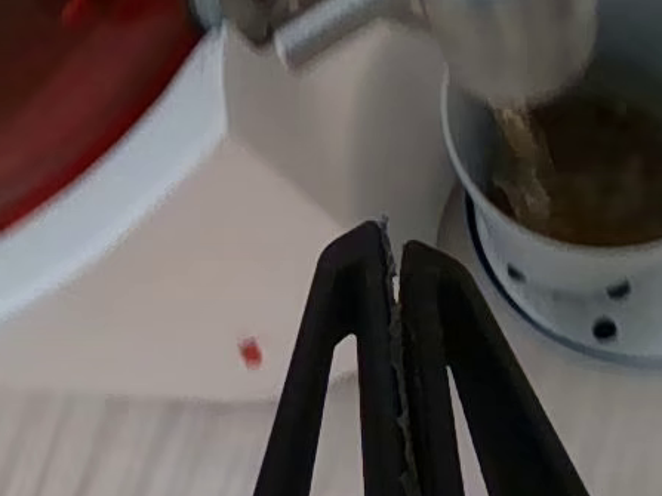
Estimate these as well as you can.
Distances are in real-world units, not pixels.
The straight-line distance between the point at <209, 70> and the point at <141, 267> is 3.9 centimetres.
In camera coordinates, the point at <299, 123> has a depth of 19.5 centimetres.
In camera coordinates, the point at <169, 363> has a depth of 24.2 centimetres.
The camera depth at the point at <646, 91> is 27.6 centimetres.
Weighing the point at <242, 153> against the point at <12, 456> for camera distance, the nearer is the point at <242, 153>.
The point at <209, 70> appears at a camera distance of 15.9 centimetres.
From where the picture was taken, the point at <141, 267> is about 17.4 centimetres away.
